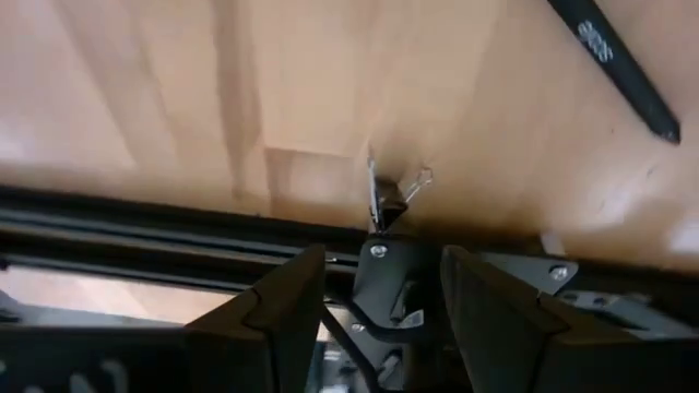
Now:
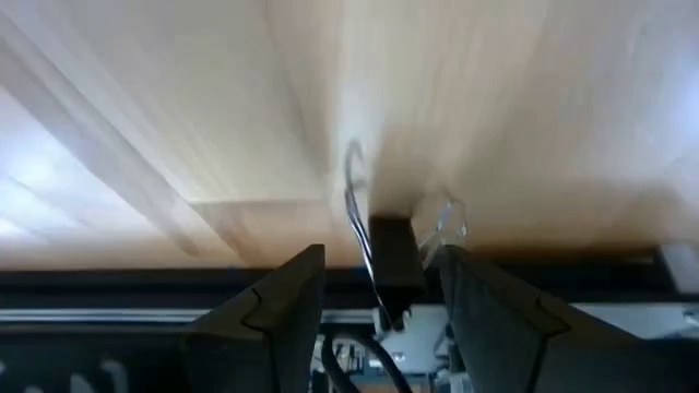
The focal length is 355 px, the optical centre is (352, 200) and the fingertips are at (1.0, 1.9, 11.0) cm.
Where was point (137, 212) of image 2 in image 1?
[225, 150]
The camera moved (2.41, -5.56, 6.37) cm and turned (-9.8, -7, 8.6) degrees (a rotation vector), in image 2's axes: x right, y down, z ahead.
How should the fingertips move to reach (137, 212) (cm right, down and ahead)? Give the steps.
Match in image 1: (225, 150)
Lens distortion: small
Without the rotation = (225, 150) rotated by (9.8, 7, -8.6) degrees = (258, 106)
Parallax in x = 258 - 137 = 121 px
Pixels from centre = 258 - 352 = -94 px
Depth = (focal length * move right - pixels from centre * move ahead) / parallax = (355 * 2.41 - (-94) * 6.37) / 121 = (855.55 - (-598.78)) / 121 = 1454.33 / 121 = 12.0 cm
Right of the camera = (x - centre x) * depth / focal length = (137 - 352) * 12.0 / 355 = -7.3 cm
Down from the camera = (y - centre y) * depth / focal length = (212 - 200) * 12.0 / 355 = 0.4 cm
From the fingertips = (right, down, depth) - fingertips = (-7.3, 0.4, 12.0) - (1.0, 1.9, 11.0) = (-8.3, -1.5, 1.0) cm
Between the fingers? no
